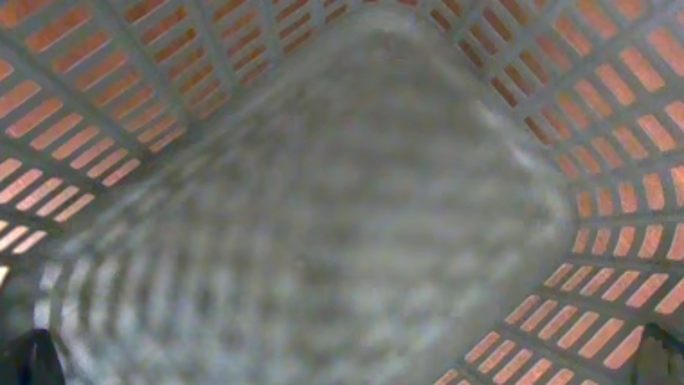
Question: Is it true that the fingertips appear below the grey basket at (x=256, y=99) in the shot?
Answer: Yes.

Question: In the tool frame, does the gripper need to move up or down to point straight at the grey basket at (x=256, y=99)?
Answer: Down.

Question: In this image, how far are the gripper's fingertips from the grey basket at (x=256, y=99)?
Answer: About 33.6 cm.

